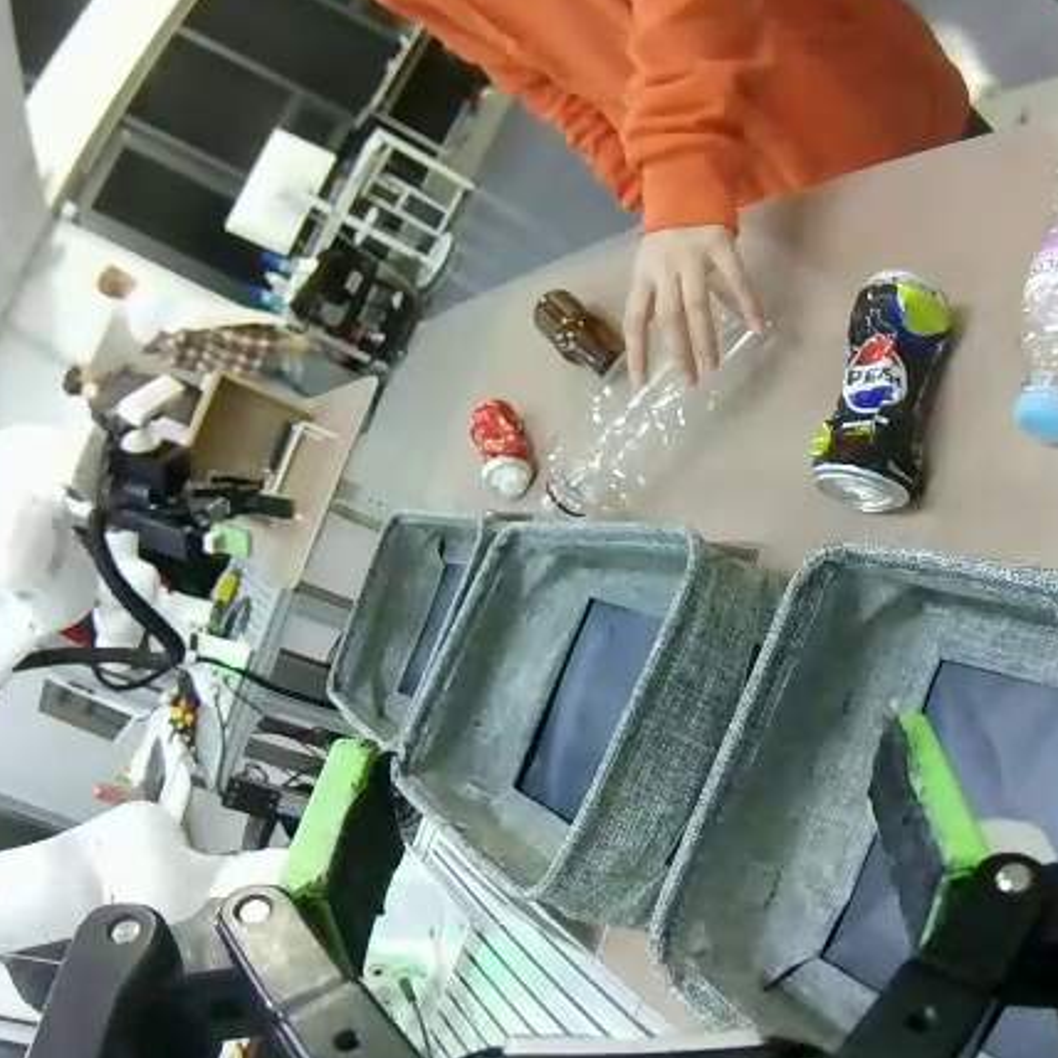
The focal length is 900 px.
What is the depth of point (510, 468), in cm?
88.6
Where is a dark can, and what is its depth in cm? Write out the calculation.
Location: (883, 391)
Edge pixels: (860, 510), (907, 272)
Apparent size = √((907 − 860)² + (510 − 272)²) = 243 px
True size ≈ 13.7 cm
Depth = focal length × true size / apparent size = 900 × 13.7 / 243 = 50.7 cm
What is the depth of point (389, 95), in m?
5.557
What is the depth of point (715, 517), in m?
0.626
